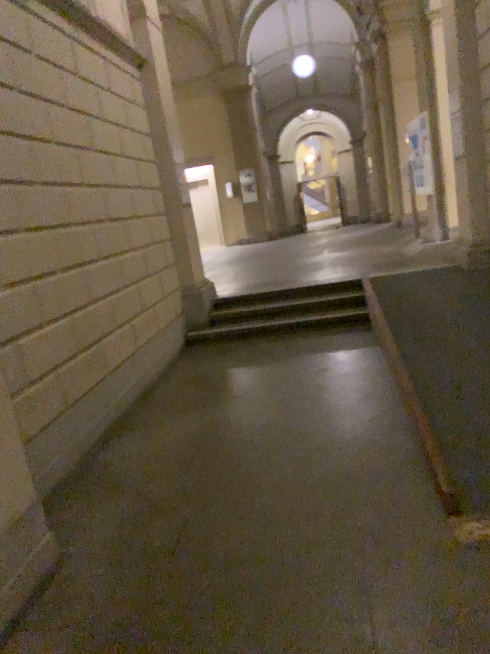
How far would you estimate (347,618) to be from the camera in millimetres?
1802

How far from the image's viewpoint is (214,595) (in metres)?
2.01

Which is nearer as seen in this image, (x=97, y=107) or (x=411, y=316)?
(x=97, y=107)

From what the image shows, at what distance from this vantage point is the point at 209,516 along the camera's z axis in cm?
254

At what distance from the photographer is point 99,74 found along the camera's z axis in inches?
179

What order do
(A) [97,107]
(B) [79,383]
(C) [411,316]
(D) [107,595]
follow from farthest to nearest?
(C) [411,316]
(A) [97,107]
(B) [79,383]
(D) [107,595]

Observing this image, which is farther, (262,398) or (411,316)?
(411,316)

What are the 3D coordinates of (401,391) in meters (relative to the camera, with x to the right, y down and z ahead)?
(1.01, 0.45, 3.42)

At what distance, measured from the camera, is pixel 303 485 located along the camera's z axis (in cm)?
269

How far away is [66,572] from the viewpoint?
228 centimetres

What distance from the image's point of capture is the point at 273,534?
2.32m

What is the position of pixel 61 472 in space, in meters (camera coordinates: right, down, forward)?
(-1.06, 0.89, 3.12)

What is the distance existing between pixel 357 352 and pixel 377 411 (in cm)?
136

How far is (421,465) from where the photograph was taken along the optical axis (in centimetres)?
269

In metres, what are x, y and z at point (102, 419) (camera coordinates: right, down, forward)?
(-0.99, 0.69, 3.73)

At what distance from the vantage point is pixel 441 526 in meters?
2.22

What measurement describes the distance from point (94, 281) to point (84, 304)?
0.26 metres

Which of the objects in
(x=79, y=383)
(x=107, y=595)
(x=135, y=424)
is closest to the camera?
(x=107, y=595)

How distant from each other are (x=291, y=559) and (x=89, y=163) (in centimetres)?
318

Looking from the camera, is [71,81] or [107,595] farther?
[71,81]

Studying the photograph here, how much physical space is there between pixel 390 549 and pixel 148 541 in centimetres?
106

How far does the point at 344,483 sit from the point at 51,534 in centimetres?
139

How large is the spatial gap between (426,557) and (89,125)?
3738mm
